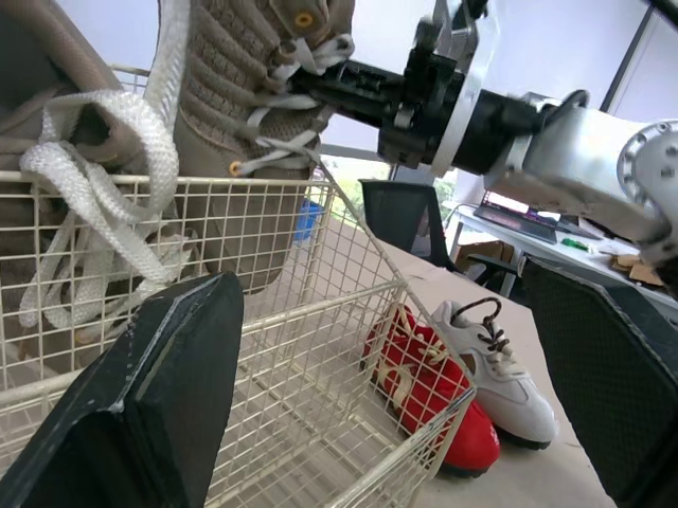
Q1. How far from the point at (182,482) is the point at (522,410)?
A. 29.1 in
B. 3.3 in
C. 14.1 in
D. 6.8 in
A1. C

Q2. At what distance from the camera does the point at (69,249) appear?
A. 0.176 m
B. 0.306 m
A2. A

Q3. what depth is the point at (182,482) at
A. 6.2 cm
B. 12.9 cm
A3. A

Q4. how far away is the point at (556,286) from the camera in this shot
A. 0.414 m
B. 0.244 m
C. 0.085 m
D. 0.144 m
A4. C

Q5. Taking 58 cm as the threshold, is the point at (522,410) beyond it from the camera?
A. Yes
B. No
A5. B

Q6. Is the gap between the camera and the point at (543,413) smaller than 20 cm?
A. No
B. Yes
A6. A

